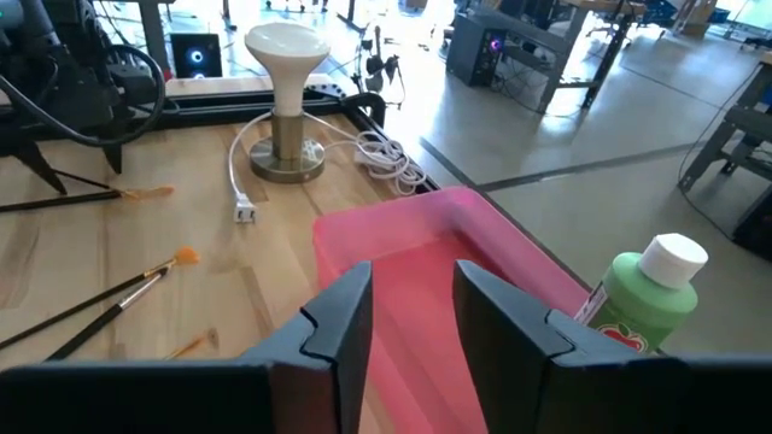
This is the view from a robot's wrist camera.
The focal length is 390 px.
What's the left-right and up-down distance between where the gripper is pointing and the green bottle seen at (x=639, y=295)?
5.6 inches to the right and 2.9 inches down.
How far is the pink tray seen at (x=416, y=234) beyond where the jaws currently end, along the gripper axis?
Around 11.8 inches forward.
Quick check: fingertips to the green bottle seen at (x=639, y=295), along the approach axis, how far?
4.1 inches from the fingertips.
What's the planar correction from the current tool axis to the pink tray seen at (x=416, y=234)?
It's 1.0 inches to the right and 4.6 inches down.
